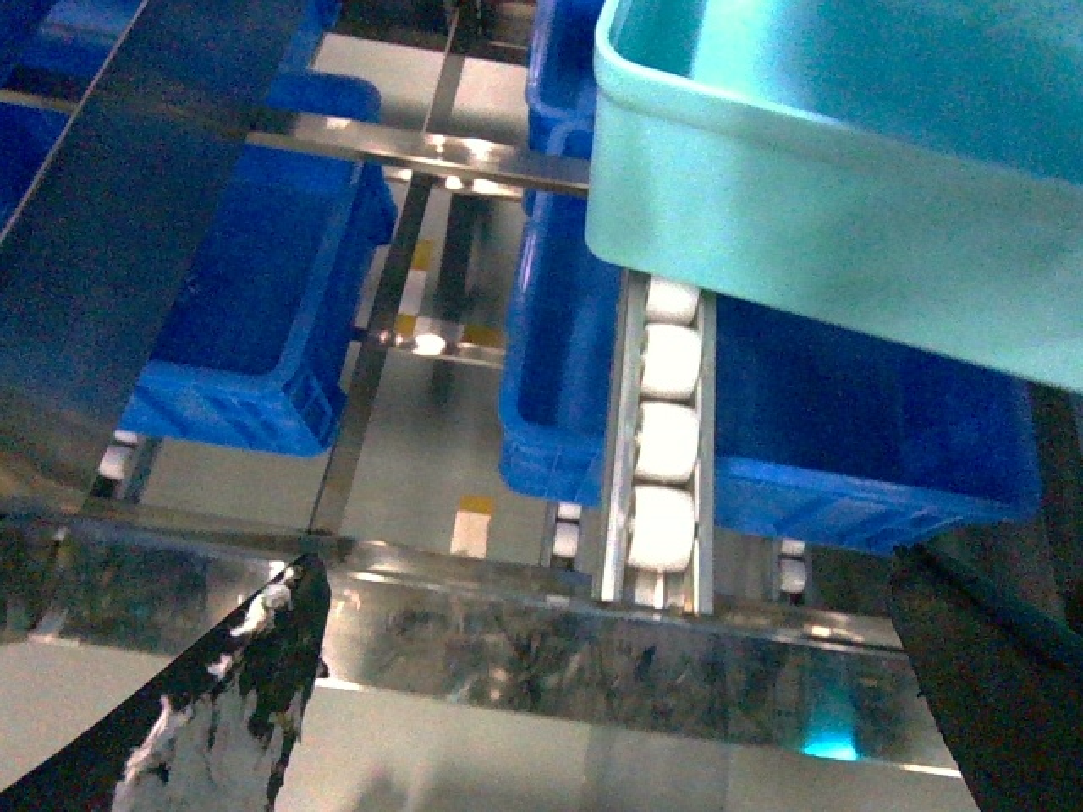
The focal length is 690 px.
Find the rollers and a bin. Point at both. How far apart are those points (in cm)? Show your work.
Rollers: pixel (669, 440), depth ≈ 26.5 cm
Bin: pixel (830, 188), depth ≈ 21.6 cm
Gap in the image plane ≈ 9.2 cm
Depth gap = 26.5 − 21.6 = 4.9 cm
Straight-line distance = √(gap in the image plane² + depth gap²) = √(9.2² + 4.9²) = 10.4 cm
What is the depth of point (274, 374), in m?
0.505
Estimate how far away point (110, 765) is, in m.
0.062
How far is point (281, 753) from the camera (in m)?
0.085
